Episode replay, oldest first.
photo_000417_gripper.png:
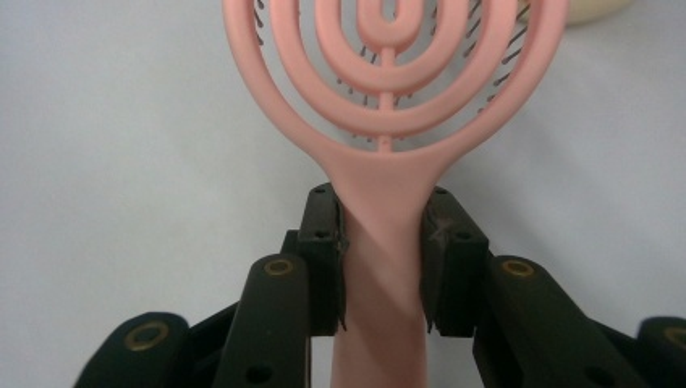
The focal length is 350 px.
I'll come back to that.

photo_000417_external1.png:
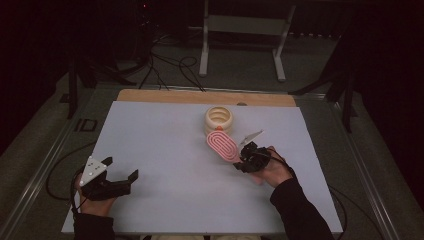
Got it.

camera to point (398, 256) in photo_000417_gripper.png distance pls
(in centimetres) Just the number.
8.6
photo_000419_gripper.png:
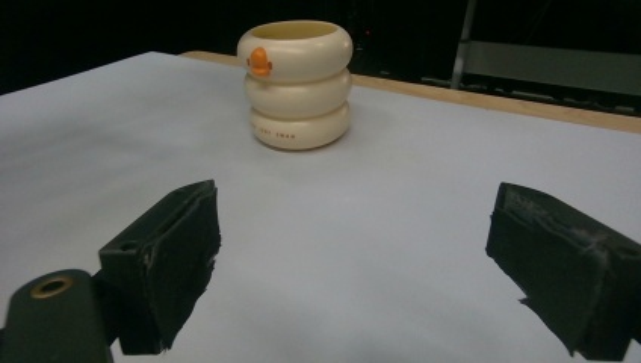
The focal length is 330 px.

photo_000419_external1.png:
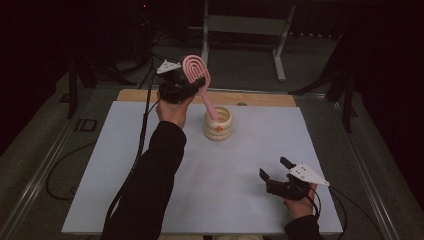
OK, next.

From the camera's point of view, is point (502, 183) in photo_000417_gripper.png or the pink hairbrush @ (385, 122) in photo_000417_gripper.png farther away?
point (502, 183) in photo_000417_gripper.png
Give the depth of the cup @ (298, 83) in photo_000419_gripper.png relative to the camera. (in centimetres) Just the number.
27.3
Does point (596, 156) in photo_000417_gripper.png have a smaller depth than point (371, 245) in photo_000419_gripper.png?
yes
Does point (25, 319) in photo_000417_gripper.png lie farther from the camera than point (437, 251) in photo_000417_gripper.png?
yes
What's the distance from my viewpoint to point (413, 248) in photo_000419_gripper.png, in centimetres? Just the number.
21.0
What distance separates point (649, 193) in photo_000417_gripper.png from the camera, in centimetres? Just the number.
15.2
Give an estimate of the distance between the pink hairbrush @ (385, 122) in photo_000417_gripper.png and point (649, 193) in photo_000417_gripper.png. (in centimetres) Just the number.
14.3
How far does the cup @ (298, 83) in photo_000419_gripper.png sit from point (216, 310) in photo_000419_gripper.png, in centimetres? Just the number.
18.2
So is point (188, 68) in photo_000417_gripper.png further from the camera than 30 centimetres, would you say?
no
